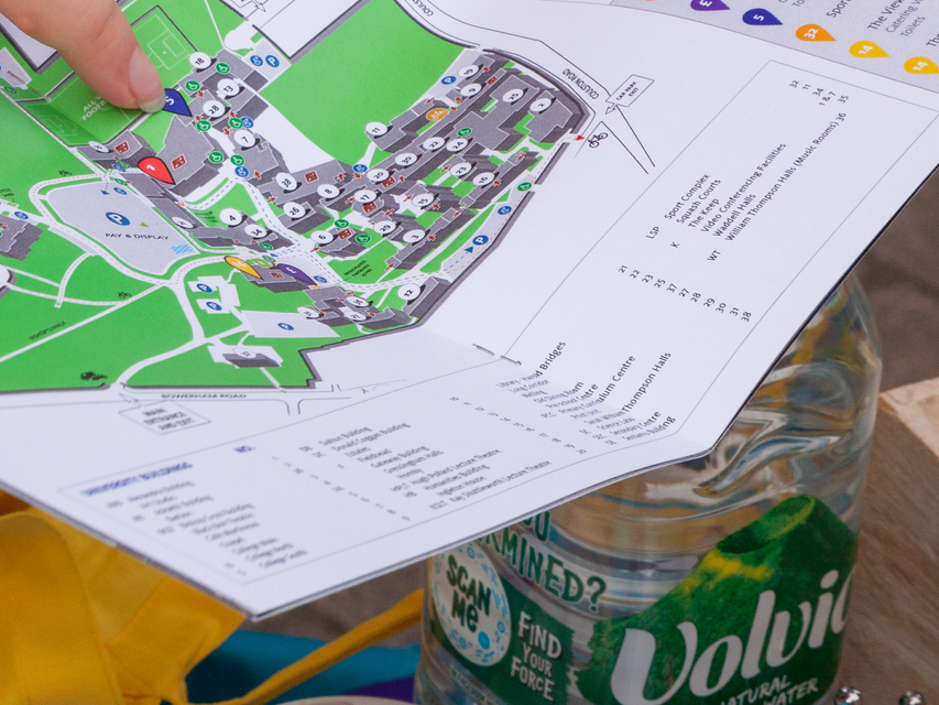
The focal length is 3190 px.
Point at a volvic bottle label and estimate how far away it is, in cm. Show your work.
Position in the image: (662, 648)
Endpoints: (449, 643), (842, 625)
Span in the image = sqrt((842 - 449)^2 + (643 - 625)^2) = 393 px
Physical span ≈ 9.1 cm
Distance = focal length * physical span / span in the image = 3190 * 9.1 / 393 = 73.9 cm
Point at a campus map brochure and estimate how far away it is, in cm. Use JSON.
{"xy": [296, 170], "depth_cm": 72.1}
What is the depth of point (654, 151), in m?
0.710
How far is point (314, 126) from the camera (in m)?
0.732
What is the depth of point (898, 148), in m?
0.689
